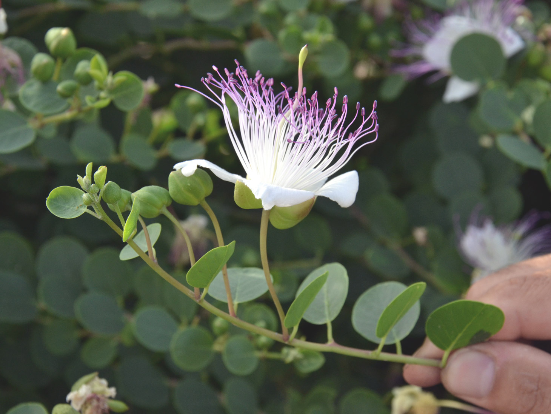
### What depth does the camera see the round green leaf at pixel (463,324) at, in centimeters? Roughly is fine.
Its depth is about 22 centimeters.

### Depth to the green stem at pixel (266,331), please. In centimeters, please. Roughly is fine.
Close to 21 centimeters.

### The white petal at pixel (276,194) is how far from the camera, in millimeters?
It's roughly 198 millimeters from the lens.

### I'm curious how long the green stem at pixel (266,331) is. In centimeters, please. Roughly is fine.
I make the green stem at pixel (266,331) about 10 centimeters.

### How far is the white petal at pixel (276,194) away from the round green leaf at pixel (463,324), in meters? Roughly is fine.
Somewhere around 0.07 meters.

